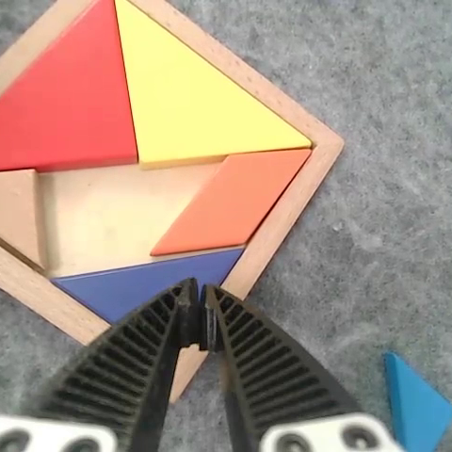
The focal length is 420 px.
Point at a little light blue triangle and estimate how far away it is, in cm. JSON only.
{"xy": [412, 405], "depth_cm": 16.8}
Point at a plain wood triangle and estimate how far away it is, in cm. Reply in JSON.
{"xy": [3, 206], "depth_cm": 14.3}
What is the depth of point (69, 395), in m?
0.083
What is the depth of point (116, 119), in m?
0.156
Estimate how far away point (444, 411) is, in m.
0.170
